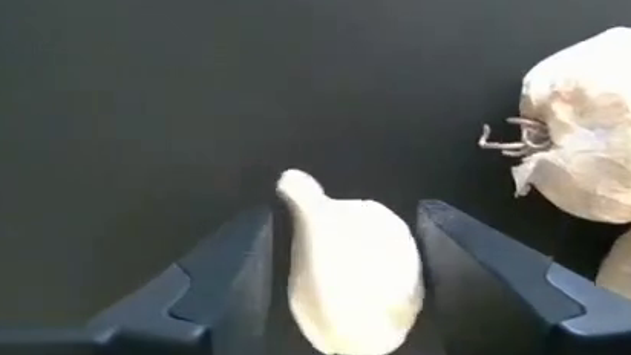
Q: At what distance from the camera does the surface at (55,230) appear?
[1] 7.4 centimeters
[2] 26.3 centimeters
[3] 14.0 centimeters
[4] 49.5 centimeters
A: 3
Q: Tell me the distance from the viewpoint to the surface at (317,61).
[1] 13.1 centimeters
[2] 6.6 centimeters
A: 1
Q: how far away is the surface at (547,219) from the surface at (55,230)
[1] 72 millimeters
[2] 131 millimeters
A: 2
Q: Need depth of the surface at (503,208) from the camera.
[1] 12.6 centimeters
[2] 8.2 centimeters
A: 1
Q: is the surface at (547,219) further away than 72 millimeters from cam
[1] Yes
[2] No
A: 1
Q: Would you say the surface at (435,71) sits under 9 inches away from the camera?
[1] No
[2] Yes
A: 2
